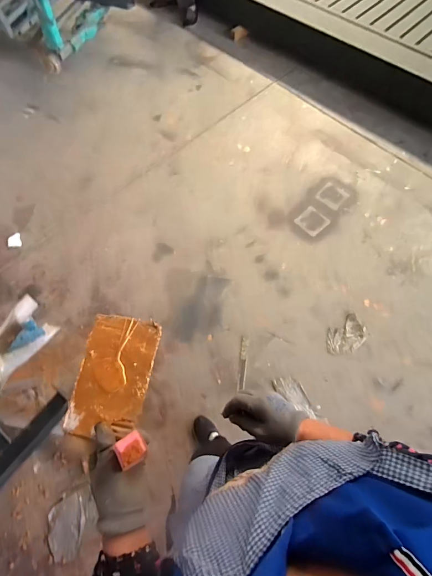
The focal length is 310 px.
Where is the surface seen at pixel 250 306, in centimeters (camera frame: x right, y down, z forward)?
(18.9, 9.8, 170.3)

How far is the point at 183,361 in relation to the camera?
1550 mm

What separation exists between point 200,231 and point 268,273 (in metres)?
0.488

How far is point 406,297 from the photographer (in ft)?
5.537

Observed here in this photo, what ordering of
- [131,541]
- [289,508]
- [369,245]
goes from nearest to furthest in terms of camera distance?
[289,508], [131,541], [369,245]

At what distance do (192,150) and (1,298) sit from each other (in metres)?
1.538

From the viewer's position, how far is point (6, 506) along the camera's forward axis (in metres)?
1.307

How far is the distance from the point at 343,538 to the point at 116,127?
2625 millimetres

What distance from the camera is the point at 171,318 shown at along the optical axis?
1632 mm

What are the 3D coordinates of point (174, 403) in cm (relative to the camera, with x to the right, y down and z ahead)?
(-19.7, 54.4, 147.0)

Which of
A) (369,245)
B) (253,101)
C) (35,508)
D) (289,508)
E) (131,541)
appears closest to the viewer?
(289,508)

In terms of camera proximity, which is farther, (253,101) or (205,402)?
(253,101)

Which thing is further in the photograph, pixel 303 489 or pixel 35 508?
pixel 35 508

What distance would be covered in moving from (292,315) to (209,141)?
142.3cm

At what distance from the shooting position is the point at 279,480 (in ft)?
1.027

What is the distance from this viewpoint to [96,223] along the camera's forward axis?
1929 mm

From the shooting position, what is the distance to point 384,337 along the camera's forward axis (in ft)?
5.331

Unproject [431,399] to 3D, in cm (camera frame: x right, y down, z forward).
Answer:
(103.6, 53.5, 150.3)

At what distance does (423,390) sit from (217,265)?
121.2 centimetres

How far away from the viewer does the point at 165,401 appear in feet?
4.822

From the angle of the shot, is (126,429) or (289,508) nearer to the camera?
(289,508)

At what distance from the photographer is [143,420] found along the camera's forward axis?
56.07 inches

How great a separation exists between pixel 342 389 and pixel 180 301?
0.911m
